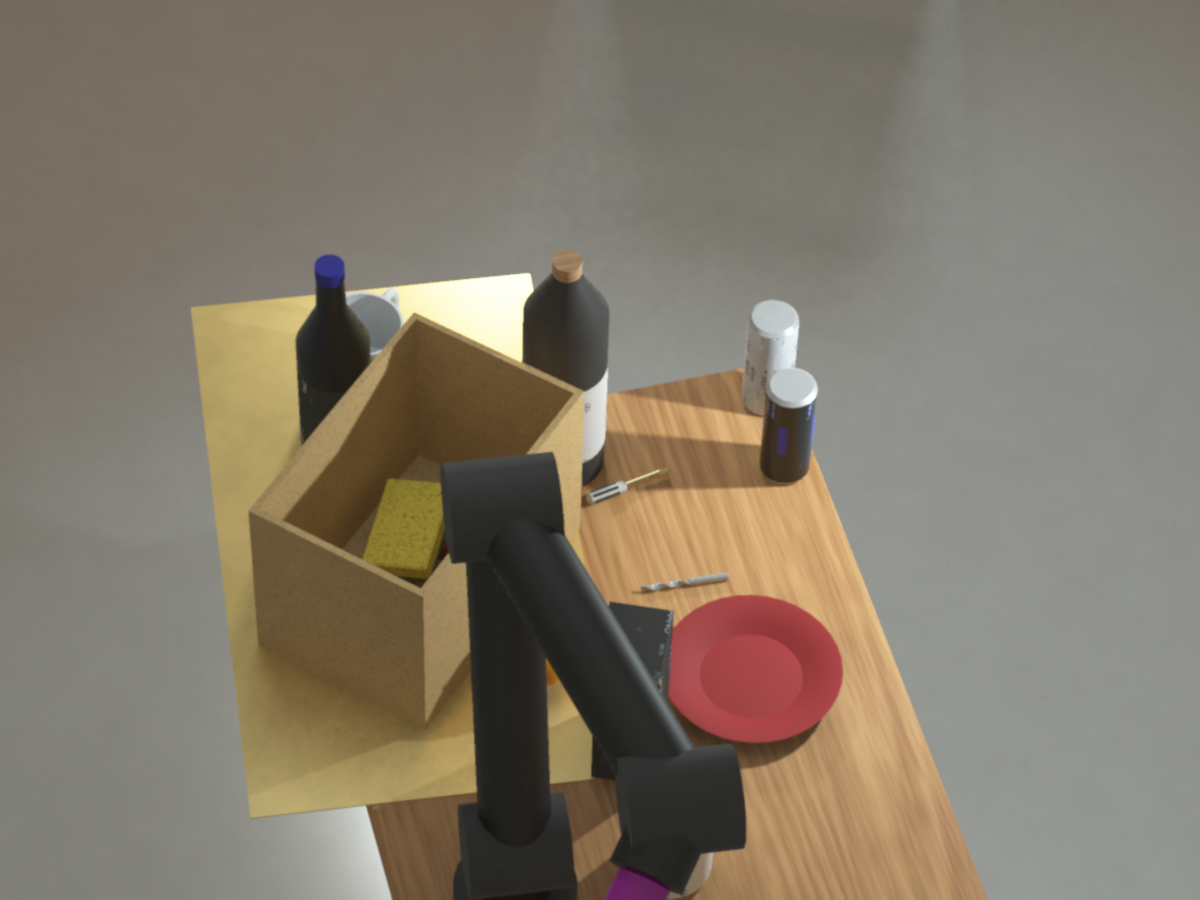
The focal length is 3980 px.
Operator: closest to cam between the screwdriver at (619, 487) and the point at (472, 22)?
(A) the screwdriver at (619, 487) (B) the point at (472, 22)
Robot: (A) the screwdriver at (619, 487)
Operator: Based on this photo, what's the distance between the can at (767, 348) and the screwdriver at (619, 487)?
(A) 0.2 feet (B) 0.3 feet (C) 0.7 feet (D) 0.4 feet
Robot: (C) 0.7 feet
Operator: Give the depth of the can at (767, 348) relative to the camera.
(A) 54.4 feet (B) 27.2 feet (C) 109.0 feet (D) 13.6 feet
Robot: (D) 13.6 feet
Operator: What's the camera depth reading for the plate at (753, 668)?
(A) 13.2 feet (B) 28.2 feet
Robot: (A) 13.2 feet
